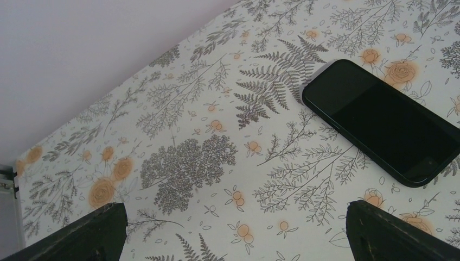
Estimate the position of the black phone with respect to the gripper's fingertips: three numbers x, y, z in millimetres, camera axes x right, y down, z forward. (174, -24, 136)
